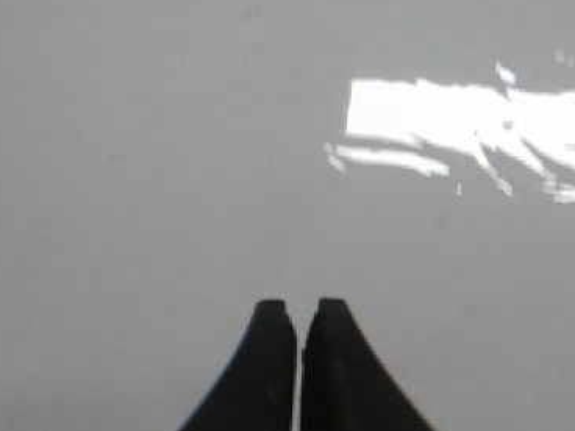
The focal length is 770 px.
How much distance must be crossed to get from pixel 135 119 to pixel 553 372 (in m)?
0.16

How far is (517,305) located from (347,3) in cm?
12.2

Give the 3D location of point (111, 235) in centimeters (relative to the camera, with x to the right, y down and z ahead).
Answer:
(-5.6, 0.6, 24.7)

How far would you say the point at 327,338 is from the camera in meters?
0.10

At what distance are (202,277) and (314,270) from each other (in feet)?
0.12

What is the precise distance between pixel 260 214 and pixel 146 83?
6.2cm

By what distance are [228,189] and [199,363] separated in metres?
0.06

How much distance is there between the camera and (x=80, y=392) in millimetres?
231

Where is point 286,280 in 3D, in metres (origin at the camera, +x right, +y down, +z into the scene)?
(0.000, 0.020, 0.245)

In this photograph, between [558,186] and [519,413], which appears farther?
[558,186]

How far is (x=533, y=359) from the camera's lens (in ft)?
0.79

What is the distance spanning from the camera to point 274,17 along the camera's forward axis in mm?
275

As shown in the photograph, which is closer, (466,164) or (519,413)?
(519,413)

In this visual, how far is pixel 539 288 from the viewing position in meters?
0.25

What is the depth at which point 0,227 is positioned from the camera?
24.5cm

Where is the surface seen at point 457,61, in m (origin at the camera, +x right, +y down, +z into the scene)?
(0.061, -0.056, 0.274)

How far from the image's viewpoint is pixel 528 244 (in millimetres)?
253

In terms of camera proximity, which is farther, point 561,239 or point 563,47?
point 563,47

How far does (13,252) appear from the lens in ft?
0.80

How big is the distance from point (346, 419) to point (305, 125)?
0.611ft

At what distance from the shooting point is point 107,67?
265 mm
